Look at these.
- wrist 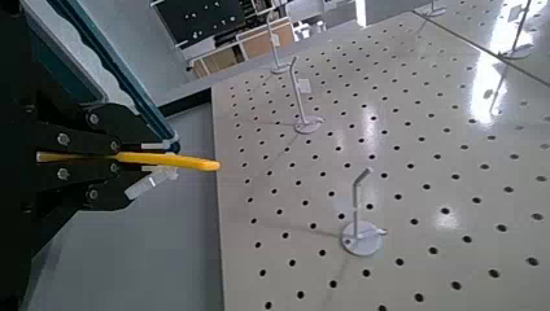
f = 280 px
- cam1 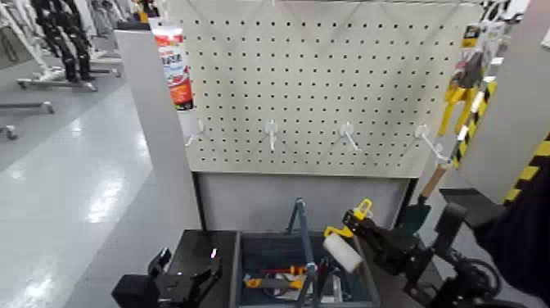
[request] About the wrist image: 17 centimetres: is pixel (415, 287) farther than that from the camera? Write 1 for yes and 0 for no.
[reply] 1
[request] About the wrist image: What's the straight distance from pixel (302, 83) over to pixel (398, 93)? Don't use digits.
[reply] Fourteen centimetres
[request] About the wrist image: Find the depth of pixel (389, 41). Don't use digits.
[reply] Forty-six centimetres
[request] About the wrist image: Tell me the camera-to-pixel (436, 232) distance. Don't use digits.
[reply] Twenty-four centimetres
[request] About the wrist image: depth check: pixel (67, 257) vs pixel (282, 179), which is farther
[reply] Pixel (67, 257)
